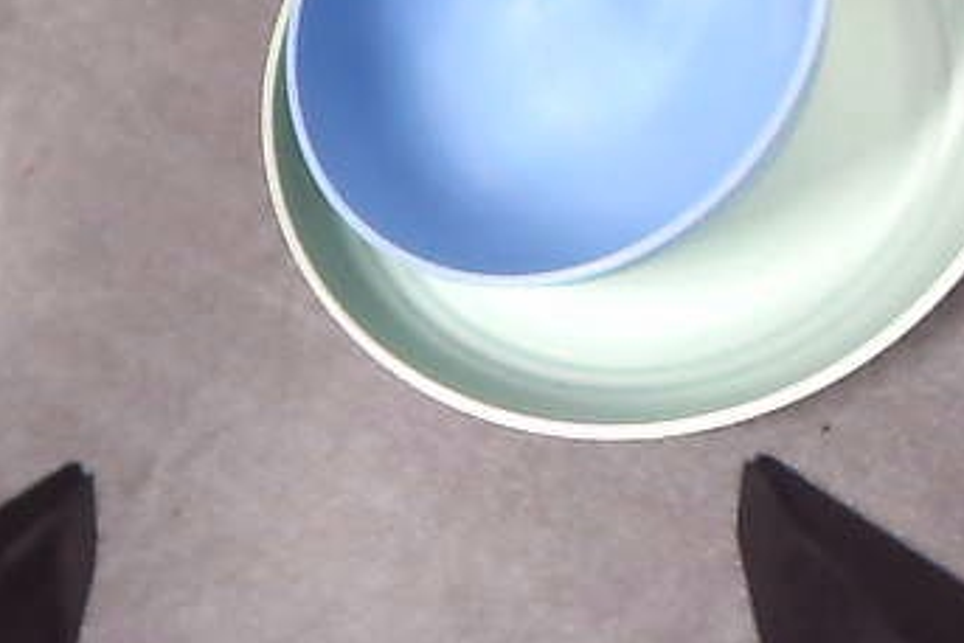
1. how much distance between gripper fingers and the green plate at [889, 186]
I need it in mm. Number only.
228
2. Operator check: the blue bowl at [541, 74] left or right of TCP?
right
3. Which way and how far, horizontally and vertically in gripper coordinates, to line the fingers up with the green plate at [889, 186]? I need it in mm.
117 to the right, 40 down
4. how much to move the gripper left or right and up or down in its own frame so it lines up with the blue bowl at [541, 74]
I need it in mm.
34 to the right, 22 down
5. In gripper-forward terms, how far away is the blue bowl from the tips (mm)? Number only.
232
